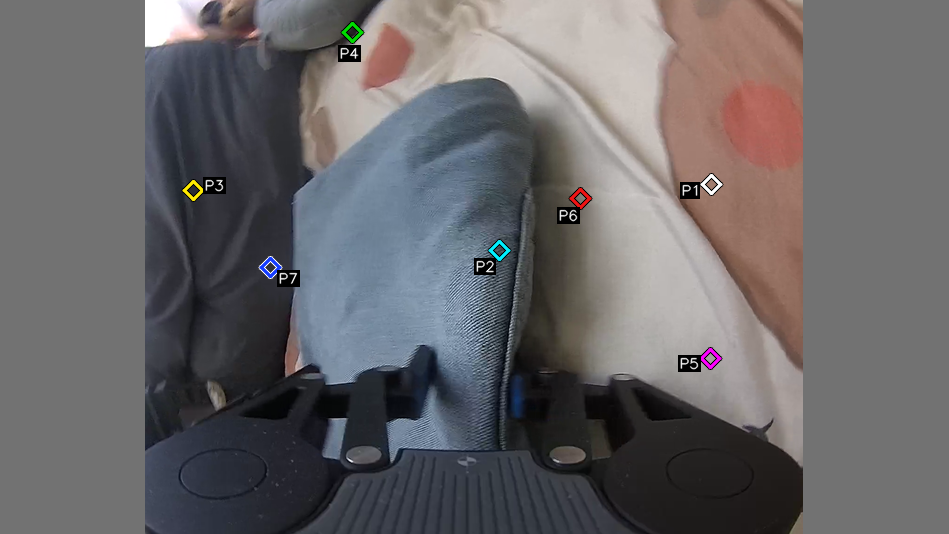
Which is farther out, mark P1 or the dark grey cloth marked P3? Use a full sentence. Between mark P1 and the dark grey cloth marked P3, the object deeper in the scene is the dark grey cloth marked P3.
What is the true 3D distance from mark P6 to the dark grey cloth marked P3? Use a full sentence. The vector from mark P6 to the dark grey cloth marked P3 has a length of 57.5 cm.
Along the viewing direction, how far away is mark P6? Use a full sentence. Mark P6 is at a depth of 14.9 cm.
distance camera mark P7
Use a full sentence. The distance between the camera and mark P7 comes out to 51.7 cm.
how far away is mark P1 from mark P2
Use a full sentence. The segment joining mark P2 and mark P1 has a length of 8.5 cm.
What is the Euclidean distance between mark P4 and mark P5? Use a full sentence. The segment joining mark P4 and mark P5 has a length of 46.0 cm.
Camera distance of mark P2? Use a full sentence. From the viewpoint of this photo, mark P2 is 11.5 cm away.
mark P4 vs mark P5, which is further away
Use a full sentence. Comparing mark P5 and mark P4, the more distant object is mark P4.
